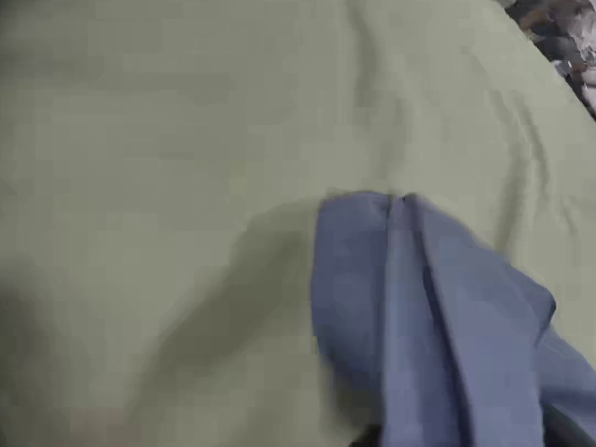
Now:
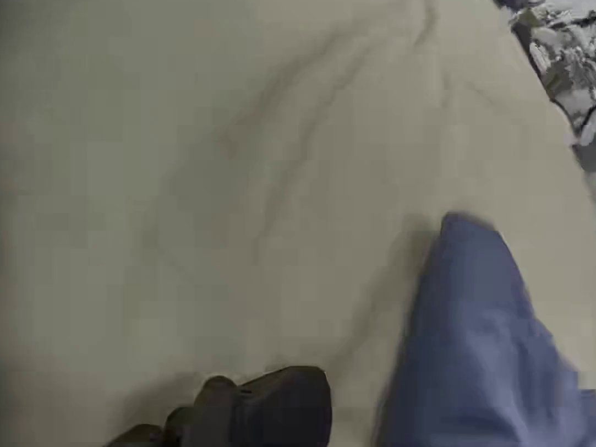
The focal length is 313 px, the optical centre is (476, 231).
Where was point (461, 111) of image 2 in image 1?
[560, 241]
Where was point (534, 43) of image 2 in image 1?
[585, 86]
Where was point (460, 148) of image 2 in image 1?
[565, 281]
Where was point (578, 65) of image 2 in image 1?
out of view
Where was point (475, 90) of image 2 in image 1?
[564, 208]
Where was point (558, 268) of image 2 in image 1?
out of view
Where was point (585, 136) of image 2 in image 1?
out of view
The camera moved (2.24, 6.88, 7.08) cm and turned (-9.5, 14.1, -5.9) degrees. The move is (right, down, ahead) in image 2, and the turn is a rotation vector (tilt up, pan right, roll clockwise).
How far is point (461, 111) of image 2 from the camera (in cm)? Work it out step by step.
Match in image 1: (560, 241)
Lens distortion: too large to triangulate
Estimated depth ≈ 27.1 cm
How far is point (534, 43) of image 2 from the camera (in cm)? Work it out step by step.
Match in image 1: (585, 86)
Lens distortion: too large to triangulate
Estimated depth ≈ 315.4 cm
